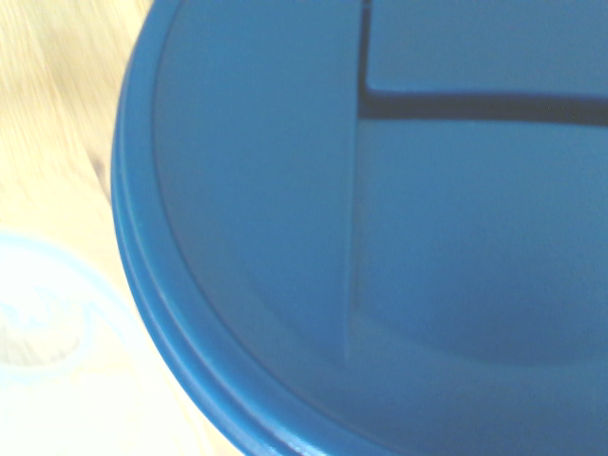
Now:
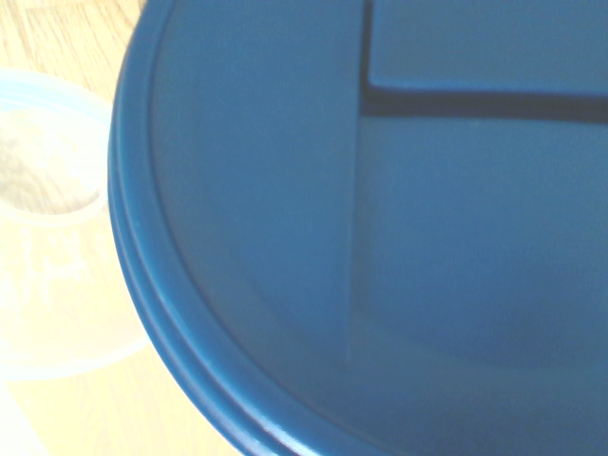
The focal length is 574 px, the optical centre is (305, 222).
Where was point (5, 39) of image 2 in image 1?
out of view
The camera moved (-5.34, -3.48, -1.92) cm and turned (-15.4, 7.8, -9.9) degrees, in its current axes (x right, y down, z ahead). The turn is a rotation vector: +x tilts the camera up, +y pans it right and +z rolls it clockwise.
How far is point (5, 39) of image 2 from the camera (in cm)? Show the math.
Match in image 1: out of view, so can't triangulate
Depth by eye ≈ 30.1 cm
